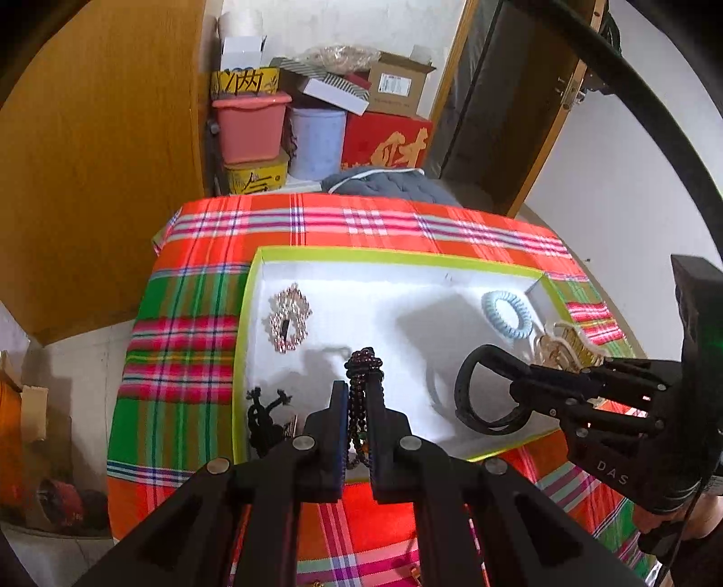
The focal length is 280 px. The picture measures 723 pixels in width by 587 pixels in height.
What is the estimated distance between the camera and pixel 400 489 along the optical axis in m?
0.064

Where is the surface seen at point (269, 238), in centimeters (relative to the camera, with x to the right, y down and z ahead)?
(-8.1, -7.0, 23.9)

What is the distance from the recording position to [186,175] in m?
0.440

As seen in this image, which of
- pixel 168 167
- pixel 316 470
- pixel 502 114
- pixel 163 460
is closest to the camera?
pixel 316 470

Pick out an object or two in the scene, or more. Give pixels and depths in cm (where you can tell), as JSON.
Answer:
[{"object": "dark beaded bracelet", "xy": [361, 375]}, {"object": "sparkly brooch", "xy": [289, 323], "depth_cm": 18.4}]

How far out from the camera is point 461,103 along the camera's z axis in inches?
48.65

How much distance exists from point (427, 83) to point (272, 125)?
0.766m

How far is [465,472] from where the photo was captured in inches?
2.57

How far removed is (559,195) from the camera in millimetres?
1364

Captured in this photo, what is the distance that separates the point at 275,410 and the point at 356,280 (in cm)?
11.9

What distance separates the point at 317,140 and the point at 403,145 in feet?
1.326

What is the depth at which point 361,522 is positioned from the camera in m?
0.119

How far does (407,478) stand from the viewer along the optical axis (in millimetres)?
67

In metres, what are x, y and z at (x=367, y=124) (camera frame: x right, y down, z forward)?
(0.033, -0.682, 0.826)

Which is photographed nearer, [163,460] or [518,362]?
[163,460]

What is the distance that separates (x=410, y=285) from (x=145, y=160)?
0.553 metres

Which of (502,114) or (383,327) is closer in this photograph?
(383,327)

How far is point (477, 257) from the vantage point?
28.4 cm
